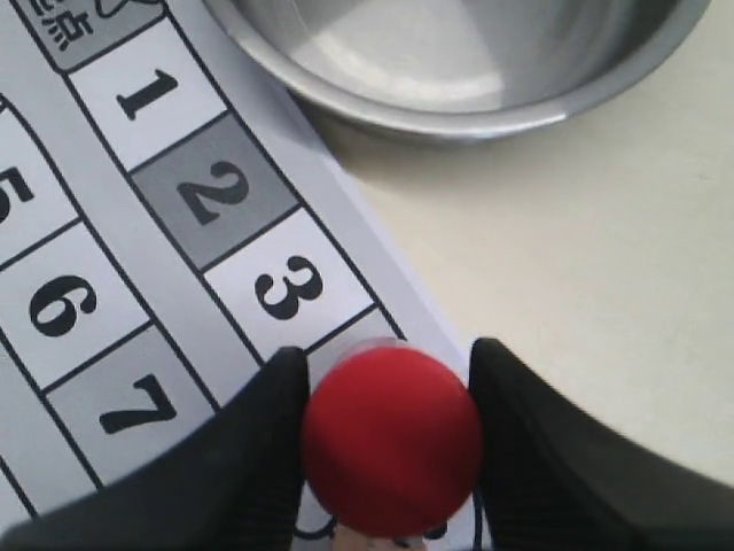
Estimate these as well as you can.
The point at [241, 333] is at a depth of 20 centimeters.
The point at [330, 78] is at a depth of 21 centimeters.
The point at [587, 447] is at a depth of 7 centimeters.
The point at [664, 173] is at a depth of 21 centimeters.
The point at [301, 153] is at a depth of 21 centimeters.
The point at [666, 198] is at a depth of 21 centimeters.
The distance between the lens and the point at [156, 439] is 19 centimeters.
